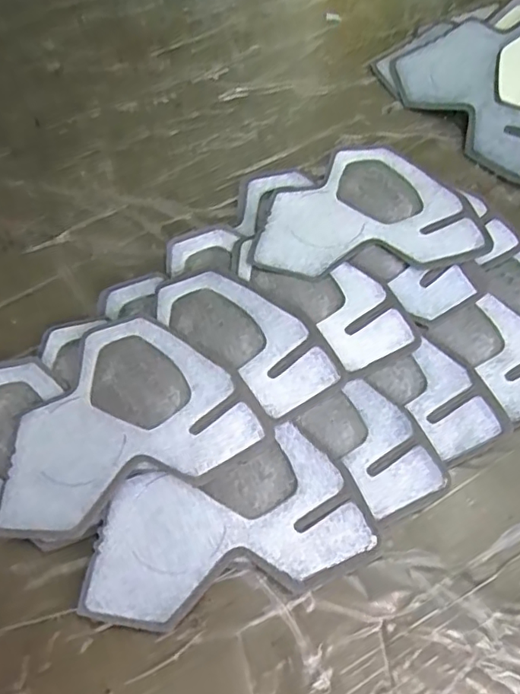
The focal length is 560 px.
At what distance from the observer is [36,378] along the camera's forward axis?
302mm

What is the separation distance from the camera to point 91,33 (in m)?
0.453

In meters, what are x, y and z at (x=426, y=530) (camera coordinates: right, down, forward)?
(0.079, 0.087, 0.265)

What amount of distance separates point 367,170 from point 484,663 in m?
0.280

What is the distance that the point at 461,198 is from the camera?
13.47 inches

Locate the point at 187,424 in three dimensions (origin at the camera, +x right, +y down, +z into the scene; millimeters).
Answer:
(-37, 39, 281)

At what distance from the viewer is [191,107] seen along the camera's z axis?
419mm

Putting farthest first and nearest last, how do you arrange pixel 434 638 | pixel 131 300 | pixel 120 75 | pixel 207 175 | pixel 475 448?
pixel 120 75 > pixel 207 175 > pixel 131 300 > pixel 475 448 > pixel 434 638

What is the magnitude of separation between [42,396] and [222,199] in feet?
0.553

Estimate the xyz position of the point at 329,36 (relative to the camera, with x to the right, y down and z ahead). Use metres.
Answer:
(0.056, -0.251, 0.450)

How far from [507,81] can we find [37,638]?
418 mm

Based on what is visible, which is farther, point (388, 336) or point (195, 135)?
point (195, 135)

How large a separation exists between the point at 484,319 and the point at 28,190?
0.301 meters

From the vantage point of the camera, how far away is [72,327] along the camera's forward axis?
0.318 m

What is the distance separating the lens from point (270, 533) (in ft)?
0.861

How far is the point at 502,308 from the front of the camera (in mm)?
313

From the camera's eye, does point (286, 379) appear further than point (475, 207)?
No

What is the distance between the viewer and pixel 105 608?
24.9 centimetres

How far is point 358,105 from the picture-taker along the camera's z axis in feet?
1.343

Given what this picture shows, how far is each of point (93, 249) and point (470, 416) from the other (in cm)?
24.3

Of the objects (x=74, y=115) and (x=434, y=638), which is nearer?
(x=434, y=638)

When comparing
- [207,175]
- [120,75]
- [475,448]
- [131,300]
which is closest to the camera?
[475,448]
